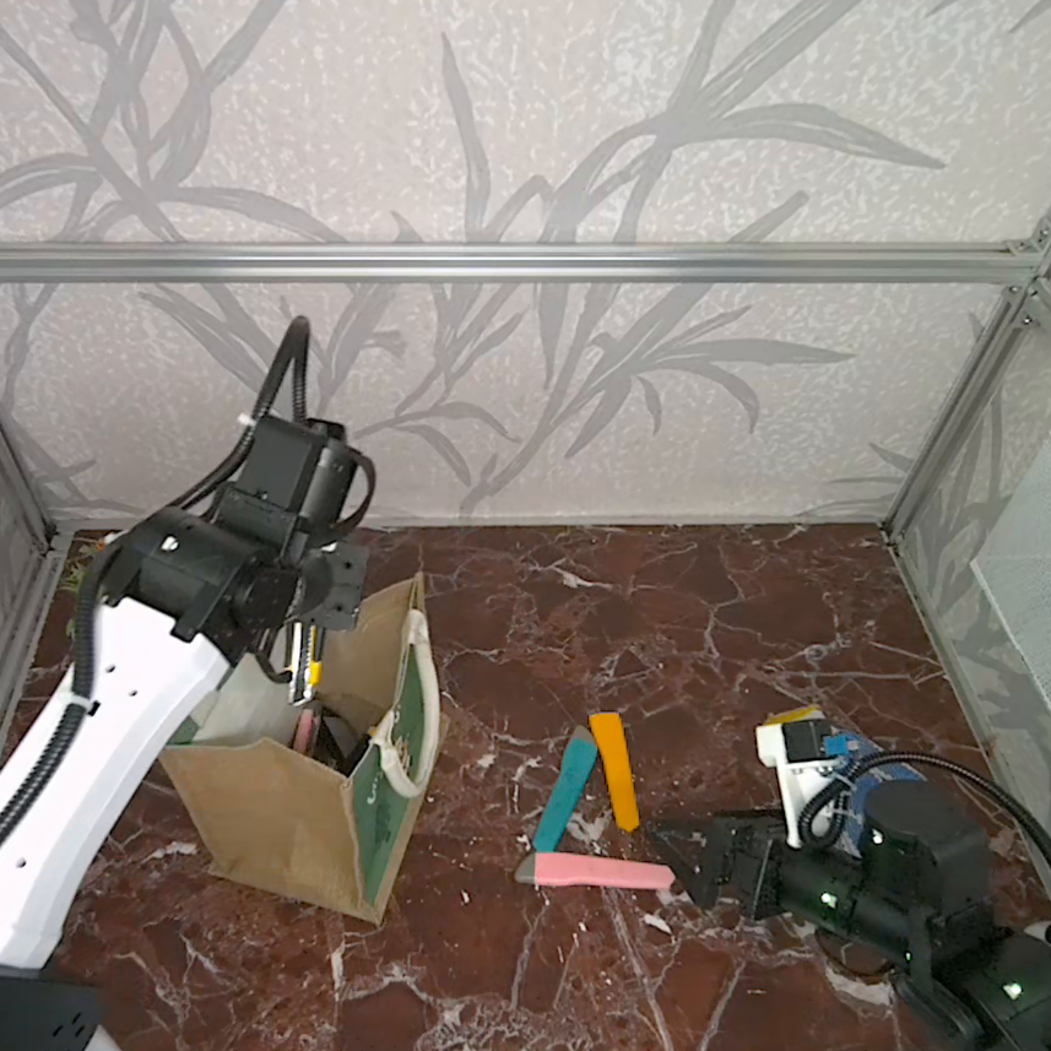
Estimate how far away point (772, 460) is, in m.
1.208
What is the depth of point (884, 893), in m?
0.582
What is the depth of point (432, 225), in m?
0.955
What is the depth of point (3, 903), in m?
0.417
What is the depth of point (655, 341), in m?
1.069
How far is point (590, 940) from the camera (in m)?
0.878
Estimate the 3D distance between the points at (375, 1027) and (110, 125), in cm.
89.1
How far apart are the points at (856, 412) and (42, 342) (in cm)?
100.0
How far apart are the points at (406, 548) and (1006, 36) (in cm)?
81.2
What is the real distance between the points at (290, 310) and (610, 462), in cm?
46.4
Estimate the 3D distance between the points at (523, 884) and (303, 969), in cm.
22.9
